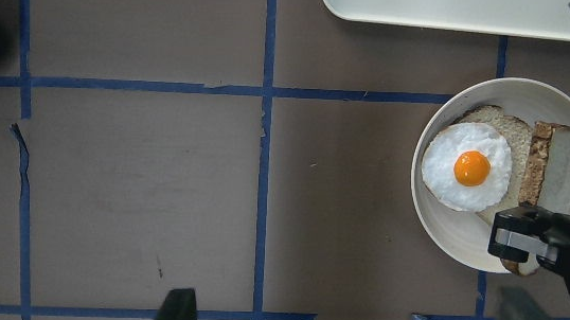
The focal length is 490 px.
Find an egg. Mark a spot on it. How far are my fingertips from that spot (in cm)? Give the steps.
Where the fingertips would meet: at (341, 300), depth ≈ 16.0 cm
Egg: at (466, 165), depth ≈ 48.4 cm
Ahead = object depth - fingertip depth = 48.4 - 16.0 = 32.4 cm
Right of the fingertips ≈ 14.7 cm
Down from the fingertips ≈ -1.5 cm
Total distance = √(ahead² + right² + down²) = √(32.4² + 14.7² + (-1.5)²) = 35.6 cm
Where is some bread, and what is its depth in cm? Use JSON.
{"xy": [511, 127], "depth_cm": 49.9}
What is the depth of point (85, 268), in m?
0.51
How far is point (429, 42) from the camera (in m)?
0.51
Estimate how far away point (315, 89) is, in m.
0.50
